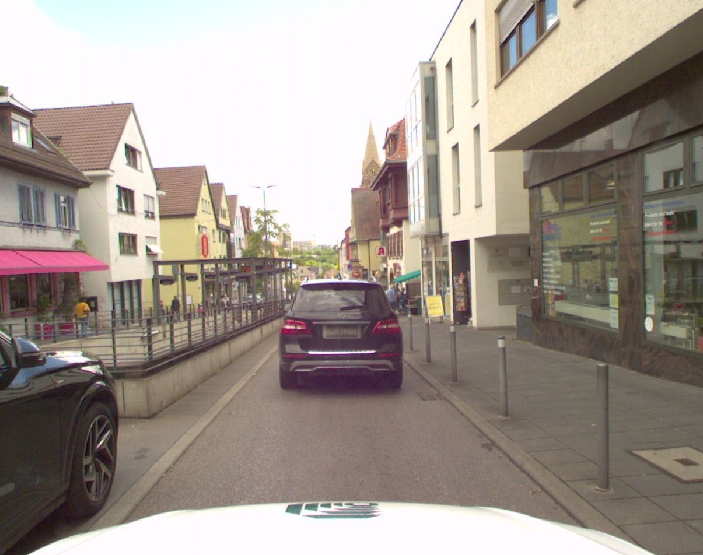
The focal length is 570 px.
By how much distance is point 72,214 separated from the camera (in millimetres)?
26192

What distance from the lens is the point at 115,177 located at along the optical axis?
1229 inches

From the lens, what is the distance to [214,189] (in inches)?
2518

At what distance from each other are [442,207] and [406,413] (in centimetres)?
1666

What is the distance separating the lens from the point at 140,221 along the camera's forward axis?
35.1 meters

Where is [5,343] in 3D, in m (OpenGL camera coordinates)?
(-1.93, -0.36, -3.05)

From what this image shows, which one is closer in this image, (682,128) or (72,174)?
(682,128)

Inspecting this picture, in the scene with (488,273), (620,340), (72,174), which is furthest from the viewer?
(72,174)

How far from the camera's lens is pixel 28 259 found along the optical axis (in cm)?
2097

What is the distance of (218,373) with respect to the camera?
1026 centimetres

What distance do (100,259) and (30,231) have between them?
7.50 m

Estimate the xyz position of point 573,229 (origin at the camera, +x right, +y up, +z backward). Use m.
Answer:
(4.77, 1.00, -12.57)

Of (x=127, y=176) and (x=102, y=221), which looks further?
(x=127, y=176)

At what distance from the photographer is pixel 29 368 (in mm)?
2925

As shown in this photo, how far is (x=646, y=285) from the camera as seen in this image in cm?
867

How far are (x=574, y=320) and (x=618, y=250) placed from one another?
7.93 ft

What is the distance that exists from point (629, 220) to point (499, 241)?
9482 millimetres

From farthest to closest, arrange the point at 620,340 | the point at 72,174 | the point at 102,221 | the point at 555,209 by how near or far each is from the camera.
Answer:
the point at 102,221
the point at 72,174
the point at 555,209
the point at 620,340

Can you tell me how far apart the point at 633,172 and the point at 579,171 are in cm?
177

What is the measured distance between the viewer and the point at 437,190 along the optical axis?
23023 millimetres

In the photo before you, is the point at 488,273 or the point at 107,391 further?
the point at 488,273

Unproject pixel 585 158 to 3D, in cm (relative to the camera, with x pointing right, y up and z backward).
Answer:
(400, 202, -1000)

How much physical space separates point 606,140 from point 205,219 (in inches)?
1923
